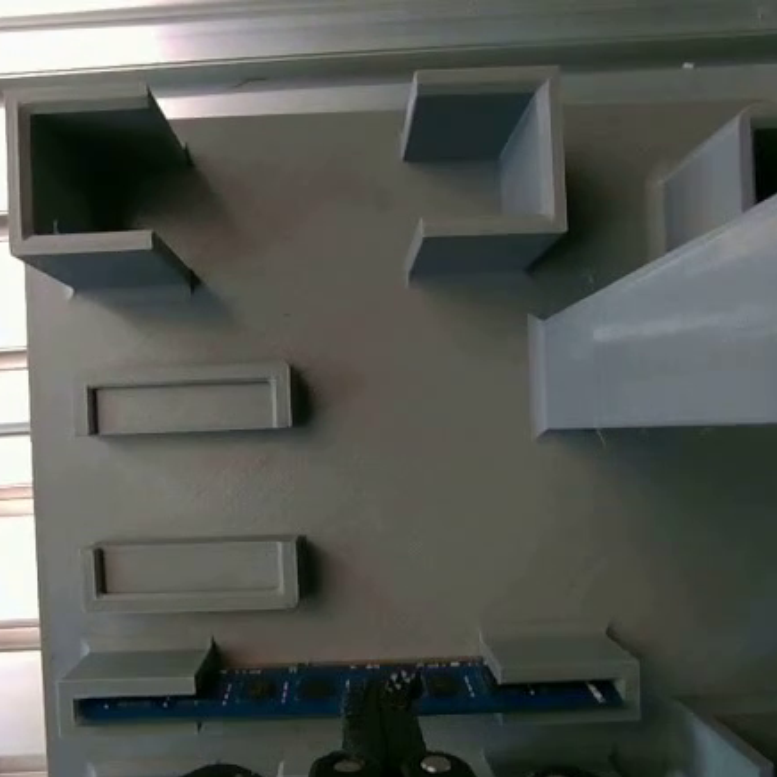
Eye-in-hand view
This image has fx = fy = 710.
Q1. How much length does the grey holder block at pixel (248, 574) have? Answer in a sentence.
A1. It's 5.6 cm long.

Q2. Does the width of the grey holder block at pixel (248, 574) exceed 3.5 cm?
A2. no

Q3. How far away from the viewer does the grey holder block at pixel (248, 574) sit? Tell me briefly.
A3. Maybe 18.8 cm.

